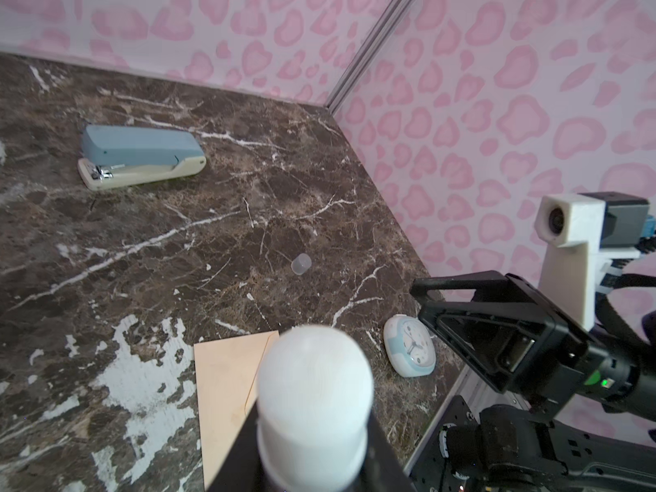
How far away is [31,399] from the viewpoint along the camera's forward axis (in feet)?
0.709

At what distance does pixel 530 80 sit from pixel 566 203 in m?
0.514

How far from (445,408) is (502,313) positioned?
15.70 inches

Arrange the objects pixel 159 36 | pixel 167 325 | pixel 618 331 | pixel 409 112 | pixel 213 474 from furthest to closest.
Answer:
pixel 409 112, pixel 159 36, pixel 167 325, pixel 213 474, pixel 618 331

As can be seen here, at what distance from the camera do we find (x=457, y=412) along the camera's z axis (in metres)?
0.515

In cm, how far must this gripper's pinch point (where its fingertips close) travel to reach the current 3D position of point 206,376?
26.1

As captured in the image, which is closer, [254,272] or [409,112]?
[254,272]

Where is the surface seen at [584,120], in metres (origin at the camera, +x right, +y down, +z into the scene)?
(0.463, -0.214, 0.536)

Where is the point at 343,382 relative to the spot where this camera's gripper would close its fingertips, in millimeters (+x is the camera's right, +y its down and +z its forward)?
(11, -26, -41)

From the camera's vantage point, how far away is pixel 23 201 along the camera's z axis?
0.272 m

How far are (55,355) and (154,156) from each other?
230 millimetres

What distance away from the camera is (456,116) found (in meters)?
0.659

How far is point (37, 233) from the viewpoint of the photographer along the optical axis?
268mm

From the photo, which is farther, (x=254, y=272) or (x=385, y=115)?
(x=385, y=115)

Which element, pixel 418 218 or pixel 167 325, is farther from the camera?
pixel 418 218

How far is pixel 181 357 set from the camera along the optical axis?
0.298 m

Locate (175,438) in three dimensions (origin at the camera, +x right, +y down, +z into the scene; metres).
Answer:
(-0.152, 0.179, 0.263)

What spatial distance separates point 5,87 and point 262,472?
0.512 metres

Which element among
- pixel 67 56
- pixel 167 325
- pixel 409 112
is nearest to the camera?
pixel 167 325

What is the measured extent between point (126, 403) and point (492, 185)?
2.408 ft

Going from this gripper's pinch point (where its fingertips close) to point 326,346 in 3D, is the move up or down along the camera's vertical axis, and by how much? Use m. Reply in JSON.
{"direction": "up", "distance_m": 0.031}

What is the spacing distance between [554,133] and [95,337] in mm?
788

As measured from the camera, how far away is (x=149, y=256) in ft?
1.065

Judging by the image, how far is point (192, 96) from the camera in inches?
19.50

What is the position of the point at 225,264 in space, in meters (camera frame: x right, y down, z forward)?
(-0.147, 0.025, 0.381)

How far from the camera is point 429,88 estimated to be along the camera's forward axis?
681 millimetres

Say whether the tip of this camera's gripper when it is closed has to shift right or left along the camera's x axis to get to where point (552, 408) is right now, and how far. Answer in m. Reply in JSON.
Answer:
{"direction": "right", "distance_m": 0.162}
